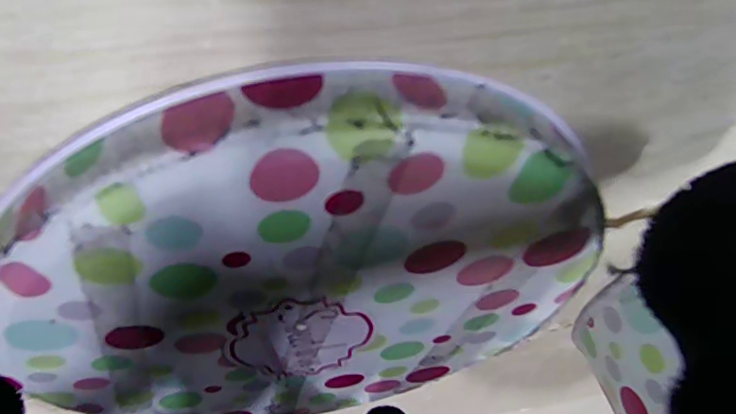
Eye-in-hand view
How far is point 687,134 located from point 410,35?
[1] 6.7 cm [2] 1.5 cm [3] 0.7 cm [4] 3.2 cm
1
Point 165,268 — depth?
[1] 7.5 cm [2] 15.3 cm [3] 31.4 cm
1
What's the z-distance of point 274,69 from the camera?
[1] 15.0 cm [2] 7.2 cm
2
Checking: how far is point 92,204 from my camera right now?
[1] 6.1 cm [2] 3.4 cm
1
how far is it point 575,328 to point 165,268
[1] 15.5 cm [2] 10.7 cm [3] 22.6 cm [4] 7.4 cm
1
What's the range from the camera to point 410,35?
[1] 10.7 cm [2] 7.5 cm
2
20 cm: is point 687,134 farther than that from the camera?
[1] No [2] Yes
1
